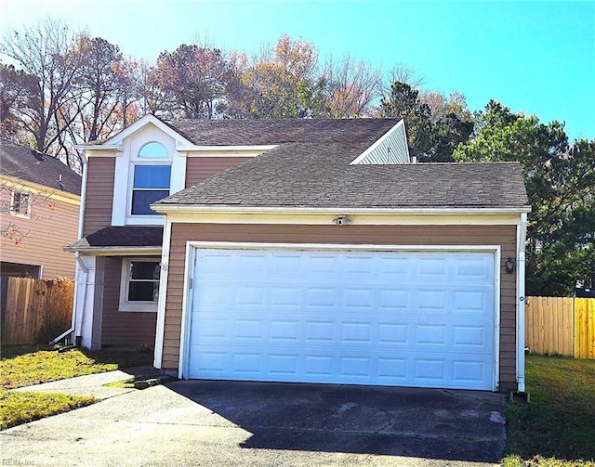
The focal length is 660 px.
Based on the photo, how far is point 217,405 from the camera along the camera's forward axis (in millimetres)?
8469

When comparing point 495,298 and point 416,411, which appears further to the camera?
point 495,298

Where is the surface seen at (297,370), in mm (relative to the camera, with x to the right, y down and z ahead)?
(-7, 2149, 10359)

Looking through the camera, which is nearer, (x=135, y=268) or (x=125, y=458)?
(x=125, y=458)

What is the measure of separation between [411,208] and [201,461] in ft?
17.7

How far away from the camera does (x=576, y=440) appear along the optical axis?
21.7 ft

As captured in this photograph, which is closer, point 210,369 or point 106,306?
point 210,369

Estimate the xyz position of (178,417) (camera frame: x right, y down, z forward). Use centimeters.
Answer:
(-141, 217, 781)

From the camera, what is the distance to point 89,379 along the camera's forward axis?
1073 centimetres

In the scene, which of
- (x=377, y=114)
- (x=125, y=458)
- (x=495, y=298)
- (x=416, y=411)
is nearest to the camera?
(x=125, y=458)

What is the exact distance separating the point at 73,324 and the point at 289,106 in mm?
18349

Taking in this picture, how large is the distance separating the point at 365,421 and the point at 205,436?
183 cm

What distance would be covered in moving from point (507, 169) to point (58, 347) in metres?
10.6

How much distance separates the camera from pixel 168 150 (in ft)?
53.4

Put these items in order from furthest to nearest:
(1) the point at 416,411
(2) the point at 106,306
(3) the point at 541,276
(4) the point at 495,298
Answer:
(3) the point at 541,276, (2) the point at 106,306, (4) the point at 495,298, (1) the point at 416,411

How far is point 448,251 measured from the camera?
1005cm

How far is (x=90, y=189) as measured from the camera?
16547mm

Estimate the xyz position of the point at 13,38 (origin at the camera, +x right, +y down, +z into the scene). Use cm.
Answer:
(-1300, -894, 3036)

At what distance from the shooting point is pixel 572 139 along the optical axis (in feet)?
72.5

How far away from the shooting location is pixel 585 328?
17.5 m

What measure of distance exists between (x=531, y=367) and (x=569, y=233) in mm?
8730

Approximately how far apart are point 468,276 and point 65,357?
27.8 ft

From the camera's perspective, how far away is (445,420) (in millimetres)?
7523
